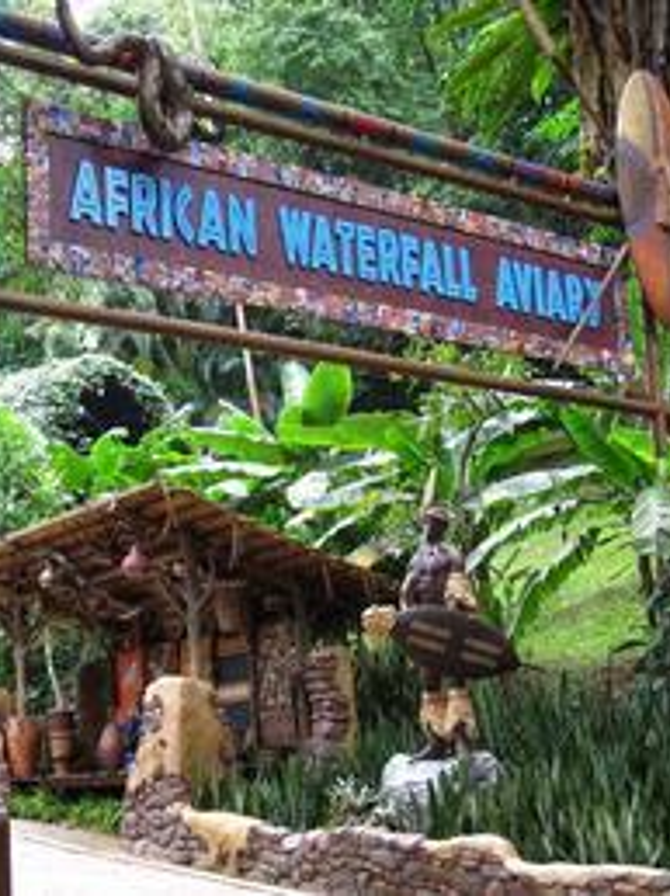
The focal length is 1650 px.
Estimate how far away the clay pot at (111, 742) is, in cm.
1324.6
